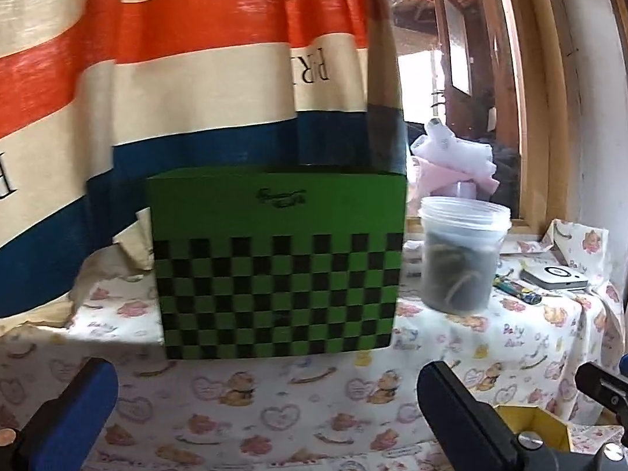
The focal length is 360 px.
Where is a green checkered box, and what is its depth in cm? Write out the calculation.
Position in the image: (278, 277)
Edges: (153, 263), (401, 263)
Apparent span = 401 - 153 = 248 px
True span ≈ 17.2 cm
Distance from the camera = focal length × true span / apparent span = 360 × 17.2 / 248 = 25.0 cm
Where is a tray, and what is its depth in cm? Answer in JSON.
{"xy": [536, 424], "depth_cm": 27.6}
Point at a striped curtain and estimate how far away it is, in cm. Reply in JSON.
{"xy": [63, 74], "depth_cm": 22.9}
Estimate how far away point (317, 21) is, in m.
0.28
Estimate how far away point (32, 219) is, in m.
0.24
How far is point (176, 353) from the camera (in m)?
0.25
